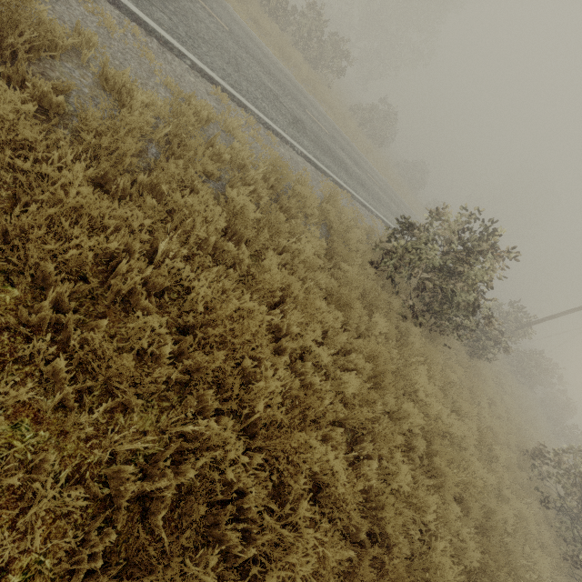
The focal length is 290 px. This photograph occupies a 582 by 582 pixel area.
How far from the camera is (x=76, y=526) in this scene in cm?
201

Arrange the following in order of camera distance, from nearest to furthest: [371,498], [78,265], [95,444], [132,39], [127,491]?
1. [127,491]
2. [95,444]
3. [78,265]
4. [371,498]
5. [132,39]

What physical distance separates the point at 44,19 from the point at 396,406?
807 centimetres

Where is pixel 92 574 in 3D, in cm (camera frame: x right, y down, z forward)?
(-134, 191, 196)

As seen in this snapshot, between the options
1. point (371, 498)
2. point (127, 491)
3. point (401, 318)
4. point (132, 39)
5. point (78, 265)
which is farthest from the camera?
point (401, 318)

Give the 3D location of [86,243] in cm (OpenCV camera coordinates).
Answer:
(-173, -40, 246)

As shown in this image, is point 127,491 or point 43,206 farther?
point 43,206

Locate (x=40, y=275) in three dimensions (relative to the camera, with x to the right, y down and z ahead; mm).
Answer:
(-2114, -134, 2455)

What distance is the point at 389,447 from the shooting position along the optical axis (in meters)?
4.88

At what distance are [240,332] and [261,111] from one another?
23.7ft

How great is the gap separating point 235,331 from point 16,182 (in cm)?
253

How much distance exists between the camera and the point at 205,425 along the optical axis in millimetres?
2711

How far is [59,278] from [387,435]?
5100 mm

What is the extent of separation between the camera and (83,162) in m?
3.08

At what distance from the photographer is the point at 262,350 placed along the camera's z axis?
3.46 m

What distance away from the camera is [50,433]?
2.13 m

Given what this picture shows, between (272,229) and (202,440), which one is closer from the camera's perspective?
(202,440)

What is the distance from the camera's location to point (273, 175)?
240 inches

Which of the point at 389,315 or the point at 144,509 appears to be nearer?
the point at 144,509

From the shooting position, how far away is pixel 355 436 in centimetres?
480

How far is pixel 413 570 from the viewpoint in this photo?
4.14 m

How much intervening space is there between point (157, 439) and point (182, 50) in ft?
24.2
